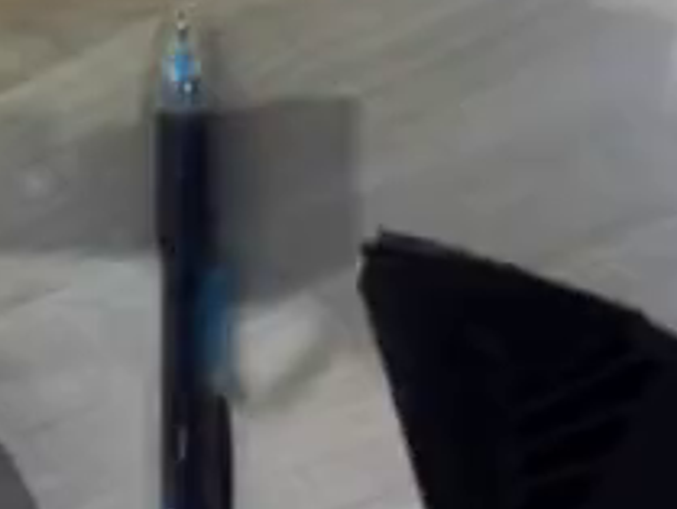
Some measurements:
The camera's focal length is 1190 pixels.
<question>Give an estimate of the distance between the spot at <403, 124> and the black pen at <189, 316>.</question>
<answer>around 6.1cm</answer>
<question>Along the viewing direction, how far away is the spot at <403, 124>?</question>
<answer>around 25.0cm</answer>
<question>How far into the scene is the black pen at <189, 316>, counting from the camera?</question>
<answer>around 25.7cm</answer>
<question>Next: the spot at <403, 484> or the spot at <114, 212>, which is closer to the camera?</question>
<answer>the spot at <114, 212></answer>
